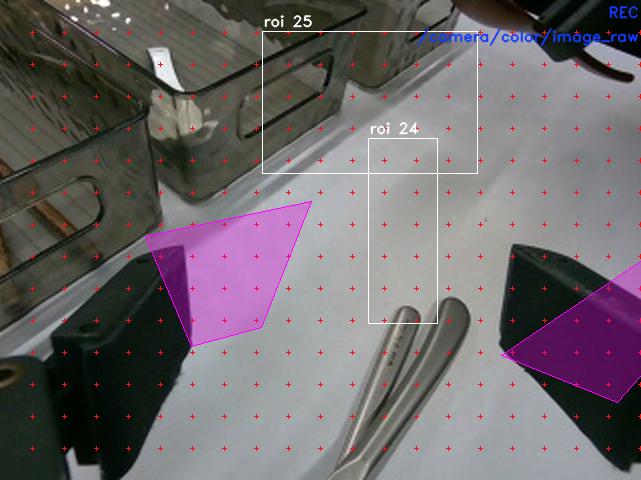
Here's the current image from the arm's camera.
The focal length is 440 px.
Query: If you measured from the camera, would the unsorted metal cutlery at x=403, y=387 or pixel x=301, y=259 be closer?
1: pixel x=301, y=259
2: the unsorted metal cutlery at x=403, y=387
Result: 2
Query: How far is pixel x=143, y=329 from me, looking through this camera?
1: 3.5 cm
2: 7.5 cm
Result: 2
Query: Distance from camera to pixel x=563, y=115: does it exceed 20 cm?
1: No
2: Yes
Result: 2
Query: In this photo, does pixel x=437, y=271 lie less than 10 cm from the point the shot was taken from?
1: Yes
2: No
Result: 2
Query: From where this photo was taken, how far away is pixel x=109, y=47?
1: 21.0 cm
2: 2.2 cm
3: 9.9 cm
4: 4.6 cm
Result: 1
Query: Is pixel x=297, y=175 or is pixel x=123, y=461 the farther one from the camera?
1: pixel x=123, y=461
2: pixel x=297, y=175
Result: 2
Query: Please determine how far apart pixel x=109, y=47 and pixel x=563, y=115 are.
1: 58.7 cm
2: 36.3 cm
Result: 2
